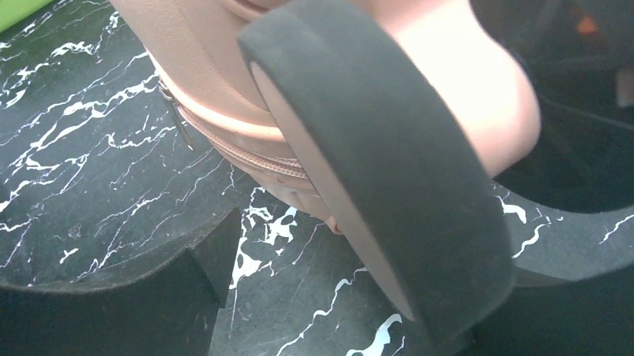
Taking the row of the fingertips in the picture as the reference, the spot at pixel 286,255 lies below it.
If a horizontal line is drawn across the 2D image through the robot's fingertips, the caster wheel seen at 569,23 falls above it.
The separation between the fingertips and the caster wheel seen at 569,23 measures 118 mm.
